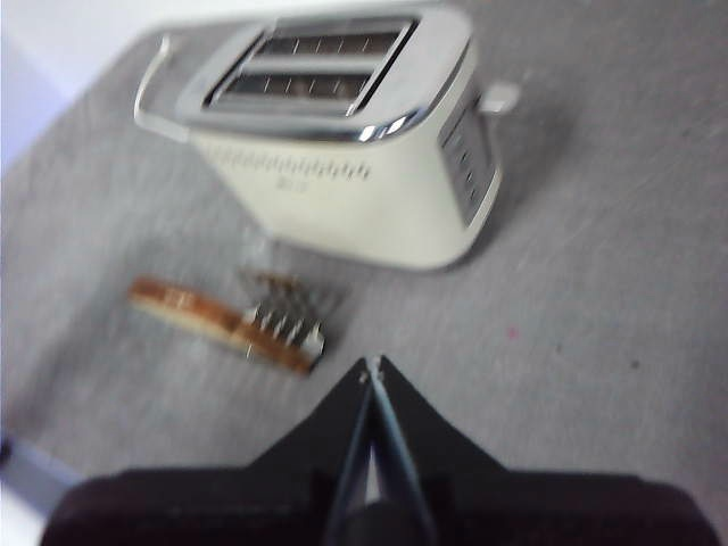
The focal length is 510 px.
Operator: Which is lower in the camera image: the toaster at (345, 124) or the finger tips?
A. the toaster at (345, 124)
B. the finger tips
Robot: B.
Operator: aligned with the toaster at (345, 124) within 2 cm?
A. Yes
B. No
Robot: B.
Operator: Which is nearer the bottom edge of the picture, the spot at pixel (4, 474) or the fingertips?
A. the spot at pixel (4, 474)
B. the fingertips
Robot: A.
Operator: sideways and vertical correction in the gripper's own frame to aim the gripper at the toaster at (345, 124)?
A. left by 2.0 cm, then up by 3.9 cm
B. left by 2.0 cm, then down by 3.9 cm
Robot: A.
